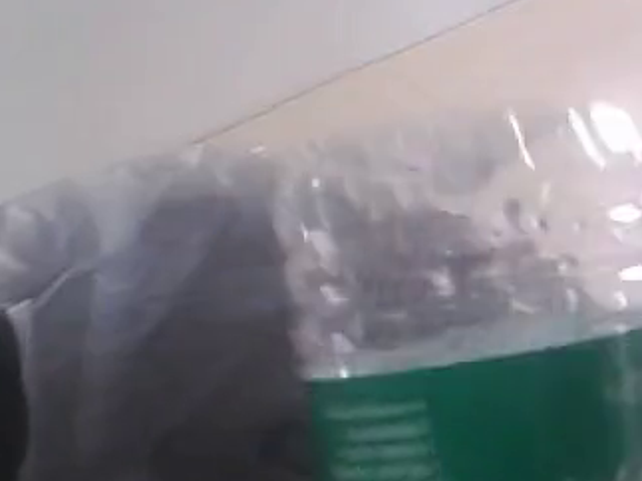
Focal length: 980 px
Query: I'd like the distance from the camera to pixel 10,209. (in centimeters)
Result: 31.0
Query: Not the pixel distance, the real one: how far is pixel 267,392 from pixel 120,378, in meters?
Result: 0.073
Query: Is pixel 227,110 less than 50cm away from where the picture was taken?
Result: nope
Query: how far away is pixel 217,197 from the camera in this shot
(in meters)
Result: 0.347
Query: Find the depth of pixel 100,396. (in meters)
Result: 0.366
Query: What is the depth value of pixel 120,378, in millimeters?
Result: 371
